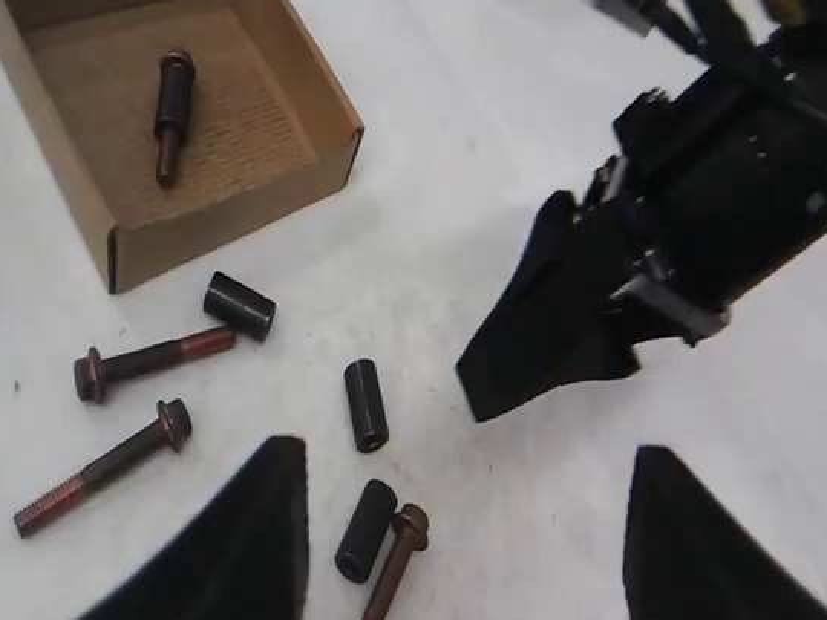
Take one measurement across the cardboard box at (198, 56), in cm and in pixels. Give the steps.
Actual span ≈ 14.5 cm
Endpoints: (37, 132), (294, 12)
Apparent span = √((294 - 37)² + (132 - 12)²) = 284 px
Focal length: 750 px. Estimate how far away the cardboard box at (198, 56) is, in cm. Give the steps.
Depth = focal length · actual span / apparent span = 750 · 14.5 / 284 = 38.3 cm
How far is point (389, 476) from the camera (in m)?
0.332
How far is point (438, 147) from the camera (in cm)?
45.4
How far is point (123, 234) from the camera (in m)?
0.307
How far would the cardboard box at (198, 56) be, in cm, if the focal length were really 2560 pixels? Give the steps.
Depth = focal length · actual span / apparent span = 2560 · 14.5 / 284 = 130.7 cm
